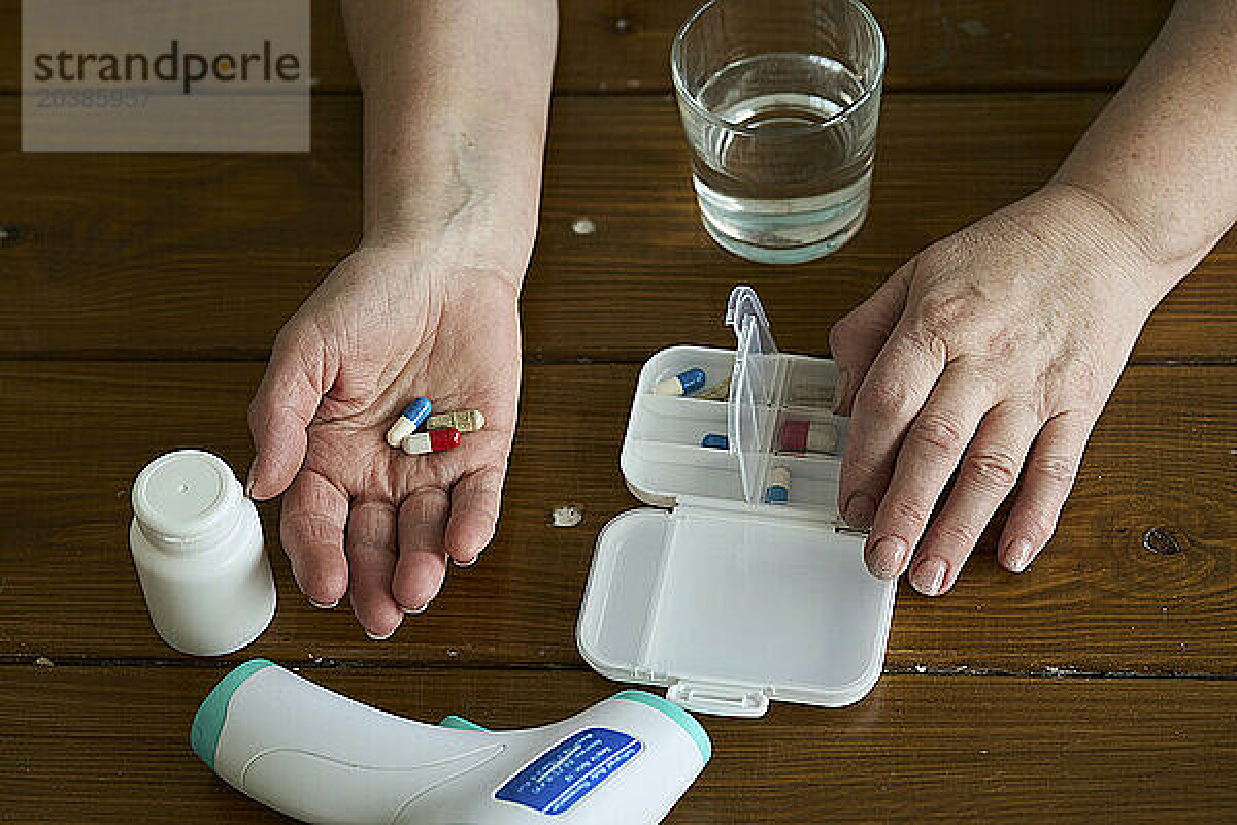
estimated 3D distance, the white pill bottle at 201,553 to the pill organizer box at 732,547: 21.2 centimetres
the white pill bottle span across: 4.8 centimetres
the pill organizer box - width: 10.5 centimetres
